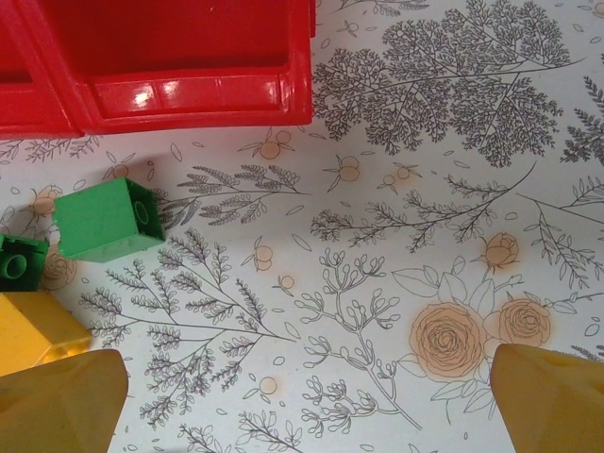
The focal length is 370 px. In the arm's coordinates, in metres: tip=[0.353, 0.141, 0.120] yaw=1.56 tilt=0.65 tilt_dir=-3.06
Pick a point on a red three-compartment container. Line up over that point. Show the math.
Red three-compartment container: at (189, 98)
Spot straight below the gripper: (321, 333)
Offset right in the picture ≈ -0.061 m
Offset up in the picture ≈ 0.114 m
Picture right, in the arm's axes = (cos(yaw), sin(yaw)) = (cos(1.56), sin(1.56)) = (0.011, 1.000)
Picture up, in the arm's axes = (-sin(yaw), cos(yaw)) = (-1.000, 0.011)
Move = offset right · picture right + offset up · picture up = -0.061 · (0.011, 1.000) + 0.114 · (-1.000, 0.011) = (-0.115, -0.060) m
Target = tip + move = (0.353, 0.141) + (-0.115, -0.060) = (0.238, 0.081) m
Distance to move = √((-0.115)² + (-0.060)²) = 0.130 m
Already lined up (within 0.02 m)? 0.130 ≥ 0.02, so no
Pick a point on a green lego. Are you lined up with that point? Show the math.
Green lego: at (106, 219)
Spot straight below the gripper: (321, 333)
Offset right in the picture ≈ -0.104 m
Offset up in the picture ≈ 0.057 m
Picture right, in the arm's axes = (cos(yaw), sin(yaw)) = (cos(1.56), sin(1.56)) = (0.011, 1.000)
Picture up, in the arm's axes = (-sin(yaw), cos(yaw)) = (-1.000, 0.011)
Move = offset right · picture right + offset up · picture up = -0.104 · (0.011, 1.000) + 0.057 · (-1.000, 0.011) = (-0.058, -0.103) m
Target = tip + move = (0.353, 0.141) + (-0.058, -0.103) = (0.295, 0.038) m
Distance to move = √((-0.058)² + (-0.103)²) = 0.118 m
Lined up (within 0.02 m)? 0.118 ≥ 0.02, so no
